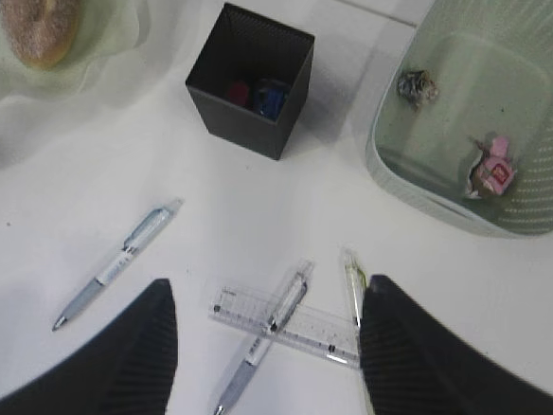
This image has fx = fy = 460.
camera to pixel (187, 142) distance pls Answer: 427 mm
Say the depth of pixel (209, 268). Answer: 407 mm
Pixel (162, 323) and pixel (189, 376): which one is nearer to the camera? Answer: pixel (162, 323)
